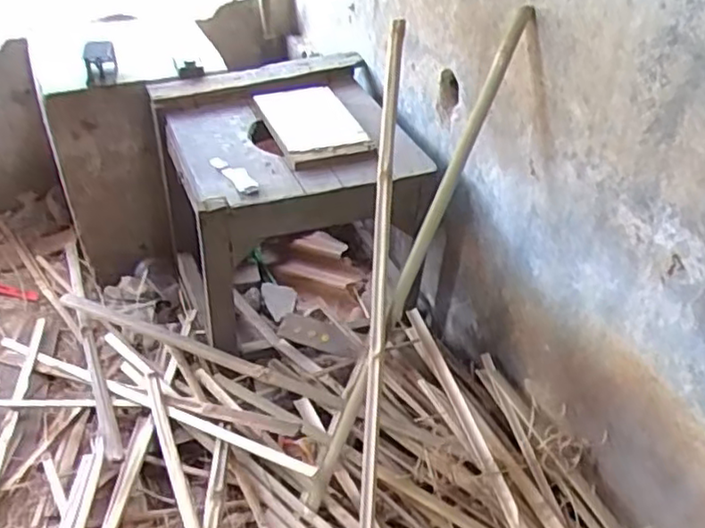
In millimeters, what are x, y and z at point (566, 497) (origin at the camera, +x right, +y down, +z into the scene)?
(329, 359, 1034)

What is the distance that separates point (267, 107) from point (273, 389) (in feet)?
1.66

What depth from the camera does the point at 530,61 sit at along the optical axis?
0.94 meters

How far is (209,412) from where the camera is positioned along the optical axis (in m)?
1.09

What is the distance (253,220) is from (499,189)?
15.51 inches

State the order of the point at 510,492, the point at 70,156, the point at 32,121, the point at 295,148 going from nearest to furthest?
the point at 510,492
the point at 295,148
the point at 70,156
the point at 32,121

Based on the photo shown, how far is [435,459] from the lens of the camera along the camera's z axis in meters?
1.09

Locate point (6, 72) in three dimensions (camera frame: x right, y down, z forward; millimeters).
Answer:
(-688, -381, 1336)

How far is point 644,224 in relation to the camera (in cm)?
82.9

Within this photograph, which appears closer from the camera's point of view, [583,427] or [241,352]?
[583,427]

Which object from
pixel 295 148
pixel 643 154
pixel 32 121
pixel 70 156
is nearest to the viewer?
pixel 643 154

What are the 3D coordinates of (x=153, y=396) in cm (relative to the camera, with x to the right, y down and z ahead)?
(-33.8, 22.6, 114.3)

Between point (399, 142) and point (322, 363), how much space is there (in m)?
0.43

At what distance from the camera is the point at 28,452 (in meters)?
1.11

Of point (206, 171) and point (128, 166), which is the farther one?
point (128, 166)

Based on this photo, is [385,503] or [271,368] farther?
[271,368]

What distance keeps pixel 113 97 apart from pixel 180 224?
0.971 feet

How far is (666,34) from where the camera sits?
2.373 feet

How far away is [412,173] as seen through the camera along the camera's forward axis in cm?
113.2

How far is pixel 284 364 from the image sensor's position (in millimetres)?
1232

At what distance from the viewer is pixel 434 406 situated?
1.16 m

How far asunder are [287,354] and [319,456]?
0.23 metres

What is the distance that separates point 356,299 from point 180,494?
584 millimetres
